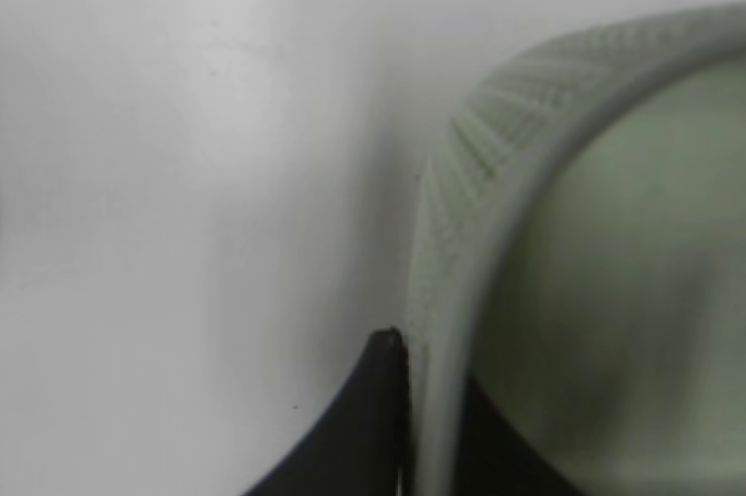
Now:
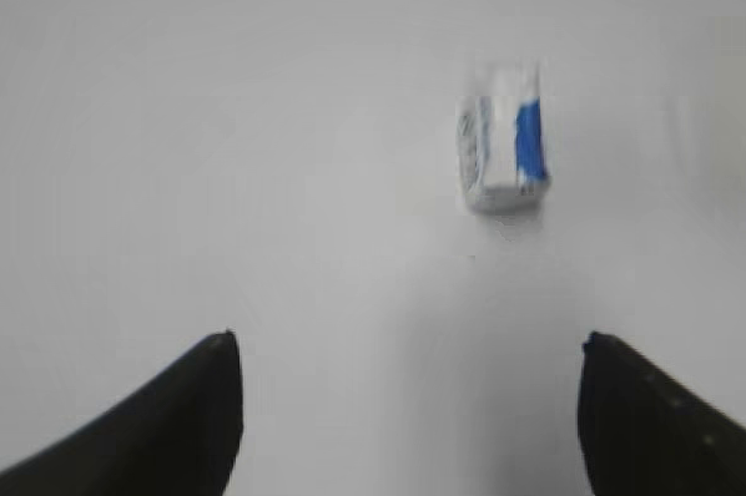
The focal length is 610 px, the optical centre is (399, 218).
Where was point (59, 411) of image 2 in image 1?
out of view
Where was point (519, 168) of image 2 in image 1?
out of view
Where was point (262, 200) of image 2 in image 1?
out of view
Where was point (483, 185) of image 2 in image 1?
out of view
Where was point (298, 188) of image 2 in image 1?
out of view
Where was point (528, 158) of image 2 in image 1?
out of view
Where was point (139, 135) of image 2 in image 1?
out of view
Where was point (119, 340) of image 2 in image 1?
out of view
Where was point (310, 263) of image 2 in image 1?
out of view
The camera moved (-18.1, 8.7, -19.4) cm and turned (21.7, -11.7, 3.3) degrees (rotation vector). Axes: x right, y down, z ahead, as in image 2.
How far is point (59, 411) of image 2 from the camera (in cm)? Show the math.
Match in image 1: out of view, so can't triangulate
Depth by eye ≈ 40.5 cm
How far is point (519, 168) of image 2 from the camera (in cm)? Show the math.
Match in image 1: out of view, so can't triangulate
Depth by eye ≈ 29.3 cm
